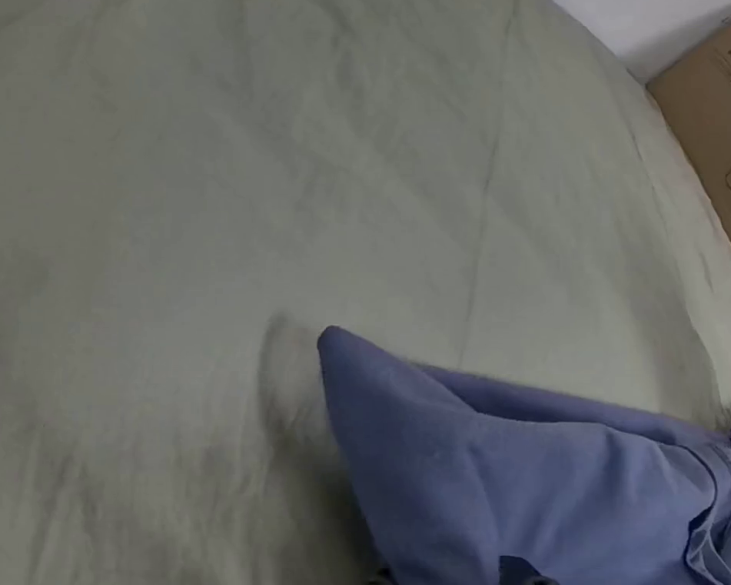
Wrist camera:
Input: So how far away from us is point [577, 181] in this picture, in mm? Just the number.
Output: 290
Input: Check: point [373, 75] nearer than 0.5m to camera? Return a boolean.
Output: True
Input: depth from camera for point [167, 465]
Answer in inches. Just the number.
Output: 3.8
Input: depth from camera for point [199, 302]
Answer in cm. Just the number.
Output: 12.2
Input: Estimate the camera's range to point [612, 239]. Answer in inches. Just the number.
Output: 10.8
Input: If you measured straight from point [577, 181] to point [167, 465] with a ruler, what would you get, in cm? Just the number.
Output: 30.7
